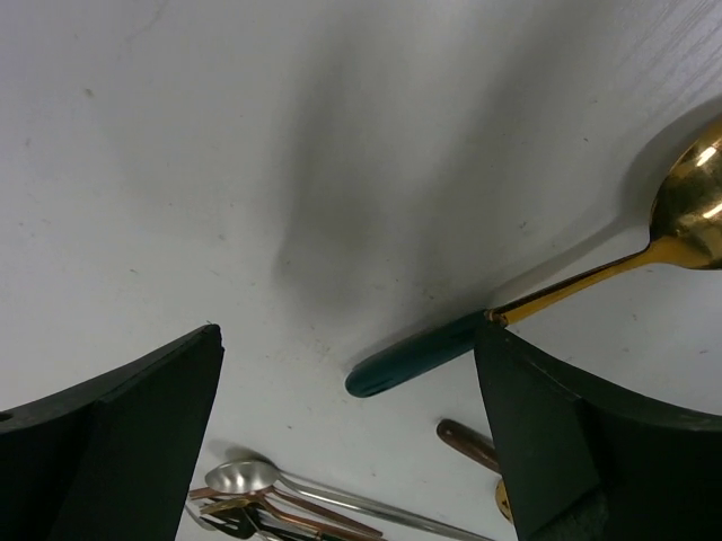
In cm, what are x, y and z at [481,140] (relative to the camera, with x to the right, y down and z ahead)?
(3.2, -3.6, 12.0)

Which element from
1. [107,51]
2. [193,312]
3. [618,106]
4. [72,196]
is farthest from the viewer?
[193,312]

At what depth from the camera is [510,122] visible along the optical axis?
4.52 inches

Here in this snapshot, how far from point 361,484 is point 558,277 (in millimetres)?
218

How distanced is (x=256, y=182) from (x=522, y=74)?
88mm

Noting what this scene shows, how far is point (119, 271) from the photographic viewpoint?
0.209 metres

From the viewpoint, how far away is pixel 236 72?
0.127m

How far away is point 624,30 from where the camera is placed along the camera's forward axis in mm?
95

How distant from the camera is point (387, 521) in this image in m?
0.329

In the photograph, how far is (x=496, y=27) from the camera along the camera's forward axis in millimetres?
102

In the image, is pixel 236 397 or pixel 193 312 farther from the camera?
pixel 236 397

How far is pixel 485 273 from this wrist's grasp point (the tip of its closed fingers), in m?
0.050

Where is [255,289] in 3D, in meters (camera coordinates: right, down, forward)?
(-0.046, 0.006, 0.190)

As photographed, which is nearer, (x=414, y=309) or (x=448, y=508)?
(x=414, y=309)

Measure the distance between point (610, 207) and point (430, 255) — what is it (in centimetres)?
5.5

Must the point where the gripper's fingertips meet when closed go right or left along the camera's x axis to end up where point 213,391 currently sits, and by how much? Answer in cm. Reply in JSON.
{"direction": "left", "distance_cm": 4.1}

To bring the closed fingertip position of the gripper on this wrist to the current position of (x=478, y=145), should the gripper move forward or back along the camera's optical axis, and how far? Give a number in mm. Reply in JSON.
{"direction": "back", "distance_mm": 28}

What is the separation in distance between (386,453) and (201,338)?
16.6 cm

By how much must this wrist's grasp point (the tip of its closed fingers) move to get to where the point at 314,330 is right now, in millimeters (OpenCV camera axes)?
(-16, 6, 49)

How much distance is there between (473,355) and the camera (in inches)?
7.05

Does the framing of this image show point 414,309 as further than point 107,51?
Yes

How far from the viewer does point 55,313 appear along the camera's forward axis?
256 millimetres

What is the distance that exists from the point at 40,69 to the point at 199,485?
353 mm

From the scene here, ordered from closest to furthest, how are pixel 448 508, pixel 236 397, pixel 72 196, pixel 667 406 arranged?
pixel 667 406 → pixel 72 196 → pixel 236 397 → pixel 448 508

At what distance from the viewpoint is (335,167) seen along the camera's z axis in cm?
13.9

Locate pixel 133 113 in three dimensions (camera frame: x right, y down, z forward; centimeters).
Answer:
(-7.6, -5.3, 14.6)
